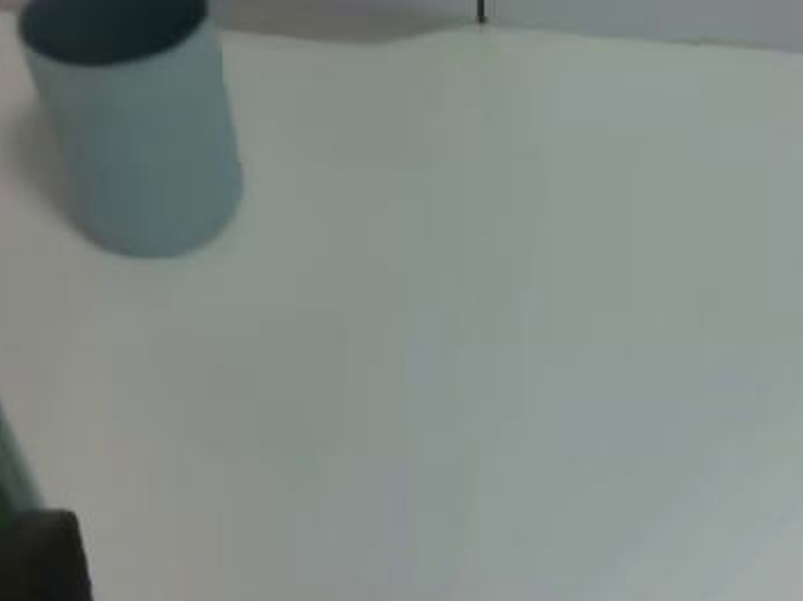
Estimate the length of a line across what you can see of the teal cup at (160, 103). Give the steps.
Physical size: about 6.4 cm
Edges: (54, 131), (223, 87)
Size in pixels = sqrt((223 - 54)^2 + (131 - 87)^2) = 175 px
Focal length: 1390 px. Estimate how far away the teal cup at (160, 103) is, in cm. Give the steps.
Depth = focal length * physical size / size in pixels = 1390 * 6.4 / 175 = 50.8 cm
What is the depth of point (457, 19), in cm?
69.8
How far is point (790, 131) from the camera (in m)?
0.677
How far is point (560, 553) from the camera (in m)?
0.495
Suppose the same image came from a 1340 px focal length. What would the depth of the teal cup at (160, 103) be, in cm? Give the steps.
Depth = focal length * physical size / size in pixels = 1340 * 6.4 / 175 = 49.0 cm
